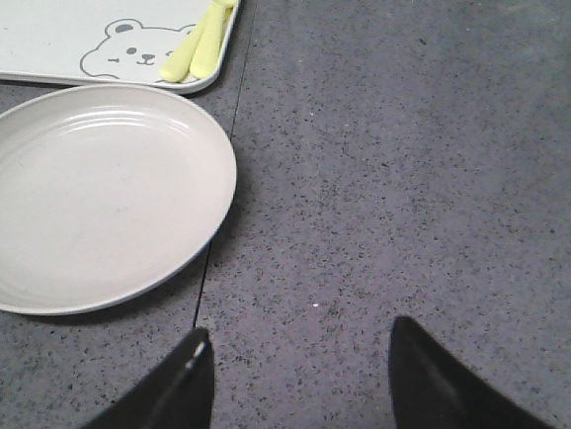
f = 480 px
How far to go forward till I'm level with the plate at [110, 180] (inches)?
9.6 inches more.
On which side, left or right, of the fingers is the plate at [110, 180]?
That's left.
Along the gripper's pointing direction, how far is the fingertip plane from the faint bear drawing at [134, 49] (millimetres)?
Around 383 millimetres to go.
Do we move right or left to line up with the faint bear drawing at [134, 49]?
Left!
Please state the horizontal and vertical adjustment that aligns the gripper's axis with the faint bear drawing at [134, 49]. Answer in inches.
Move the gripper 6.0 inches left and 2.6 inches up.
